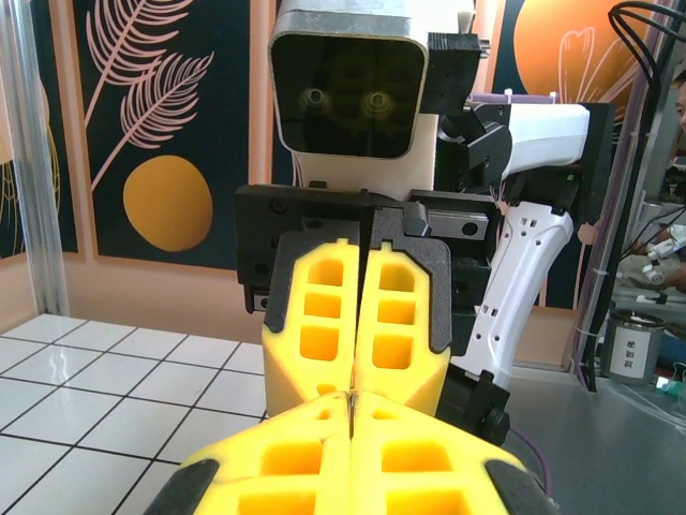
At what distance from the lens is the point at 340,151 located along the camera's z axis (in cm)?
14.2

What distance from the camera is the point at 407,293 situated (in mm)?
125

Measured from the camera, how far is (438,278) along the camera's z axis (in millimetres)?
128

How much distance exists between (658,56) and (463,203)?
1.981 ft

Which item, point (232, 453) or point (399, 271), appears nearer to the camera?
point (232, 453)

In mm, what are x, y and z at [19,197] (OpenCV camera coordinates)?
(-595, -115, 777)

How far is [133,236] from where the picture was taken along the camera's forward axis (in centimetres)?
81.1

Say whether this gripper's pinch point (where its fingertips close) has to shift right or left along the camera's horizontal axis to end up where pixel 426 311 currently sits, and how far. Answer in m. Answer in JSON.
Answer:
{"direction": "right", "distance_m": 0.023}

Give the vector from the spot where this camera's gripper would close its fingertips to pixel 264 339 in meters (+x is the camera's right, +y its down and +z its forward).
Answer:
(-0.022, -0.013, 0.020)

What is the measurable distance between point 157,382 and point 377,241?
59.7cm

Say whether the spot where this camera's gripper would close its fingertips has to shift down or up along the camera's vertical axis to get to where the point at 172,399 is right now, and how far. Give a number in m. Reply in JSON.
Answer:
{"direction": "down", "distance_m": 0.162}

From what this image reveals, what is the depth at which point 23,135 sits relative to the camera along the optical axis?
754mm

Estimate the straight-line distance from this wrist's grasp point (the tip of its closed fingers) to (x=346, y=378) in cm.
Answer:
1.3

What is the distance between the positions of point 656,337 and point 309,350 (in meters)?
0.76

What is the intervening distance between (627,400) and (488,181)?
60.3 centimetres

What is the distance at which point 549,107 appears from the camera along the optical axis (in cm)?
36.4

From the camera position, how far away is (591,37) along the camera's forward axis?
61.6cm

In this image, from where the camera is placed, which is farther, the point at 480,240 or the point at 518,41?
the point at 518,41

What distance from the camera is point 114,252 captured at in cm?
82.6

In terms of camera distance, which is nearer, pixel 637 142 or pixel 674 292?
pixel 637 142

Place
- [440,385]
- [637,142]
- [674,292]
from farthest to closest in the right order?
1. [674,292]
2. [637,142]
3. [440,385]

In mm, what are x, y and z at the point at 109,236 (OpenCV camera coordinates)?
(-449, -45, 818)

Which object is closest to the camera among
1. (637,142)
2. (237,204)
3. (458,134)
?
(237,204)

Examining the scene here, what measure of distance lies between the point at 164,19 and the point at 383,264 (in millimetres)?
751

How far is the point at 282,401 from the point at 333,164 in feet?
0.29

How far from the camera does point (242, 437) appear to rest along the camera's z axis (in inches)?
2.80

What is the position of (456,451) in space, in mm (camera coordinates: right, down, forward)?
(18, 30, 67)
